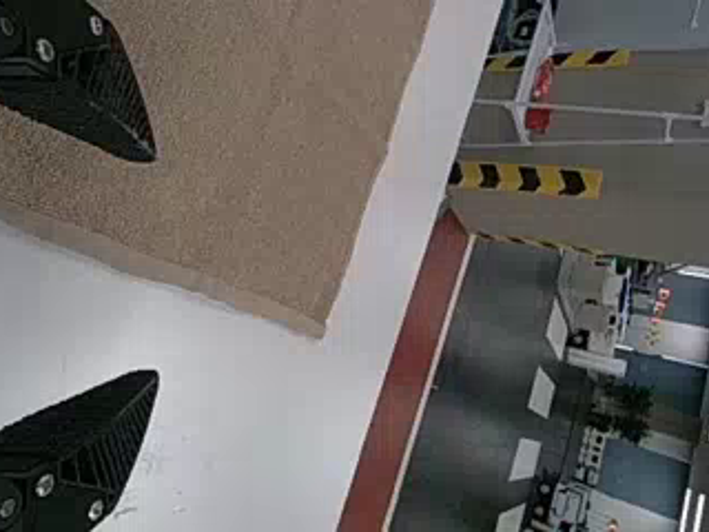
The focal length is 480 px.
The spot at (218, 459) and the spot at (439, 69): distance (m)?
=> 0.49 m
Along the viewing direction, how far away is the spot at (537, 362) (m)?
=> 6.19 m
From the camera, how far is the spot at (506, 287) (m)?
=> 4.26 m
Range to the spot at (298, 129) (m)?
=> 0.39 m
